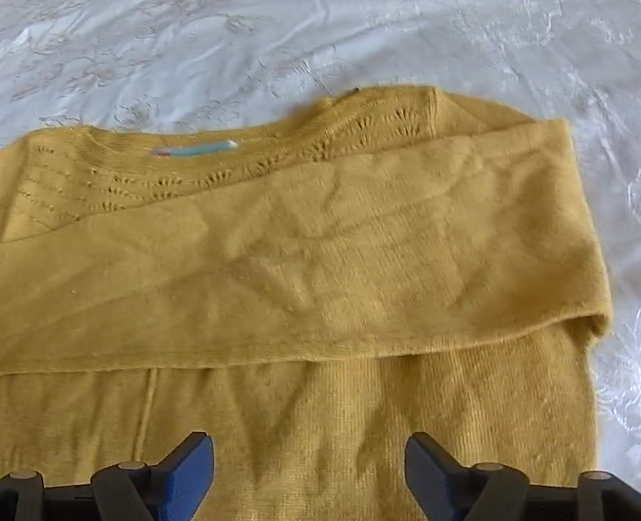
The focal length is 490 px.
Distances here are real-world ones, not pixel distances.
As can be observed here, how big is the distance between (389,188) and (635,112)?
192 mm

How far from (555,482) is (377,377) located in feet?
0.271

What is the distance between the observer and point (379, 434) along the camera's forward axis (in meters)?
0.179

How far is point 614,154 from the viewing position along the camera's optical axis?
25.9cm

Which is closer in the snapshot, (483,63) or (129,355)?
(129,355)

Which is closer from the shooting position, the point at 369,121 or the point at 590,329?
the point at 590,329

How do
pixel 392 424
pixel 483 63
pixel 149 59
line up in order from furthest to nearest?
pixel 149 59 → pixel 483 63 → pixel 392 424

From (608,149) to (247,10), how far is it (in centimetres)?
31.0

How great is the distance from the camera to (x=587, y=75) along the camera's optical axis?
0.997 ft

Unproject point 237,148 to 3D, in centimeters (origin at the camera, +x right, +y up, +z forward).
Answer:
(-4.9, 6.7, 28.8)

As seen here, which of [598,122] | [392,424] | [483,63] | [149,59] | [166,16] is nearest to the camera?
[392,424]

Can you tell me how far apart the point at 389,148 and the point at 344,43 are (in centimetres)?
12.3

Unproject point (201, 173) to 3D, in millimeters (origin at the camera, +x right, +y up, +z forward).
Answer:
(-68, 52, 279)

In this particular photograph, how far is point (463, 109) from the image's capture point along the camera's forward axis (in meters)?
0.284

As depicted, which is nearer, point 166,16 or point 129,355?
point 129,355

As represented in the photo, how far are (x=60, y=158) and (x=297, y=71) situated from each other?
174 millimetres

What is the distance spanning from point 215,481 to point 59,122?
300 mm

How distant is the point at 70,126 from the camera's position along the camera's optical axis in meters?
0.326

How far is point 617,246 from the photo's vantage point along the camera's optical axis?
0.734 feet

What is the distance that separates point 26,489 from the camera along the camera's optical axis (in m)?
0.073

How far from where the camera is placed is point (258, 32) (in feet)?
1.199

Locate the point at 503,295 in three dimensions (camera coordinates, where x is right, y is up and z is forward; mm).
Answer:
(80, -14, 207)

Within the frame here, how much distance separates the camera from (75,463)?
0.182m
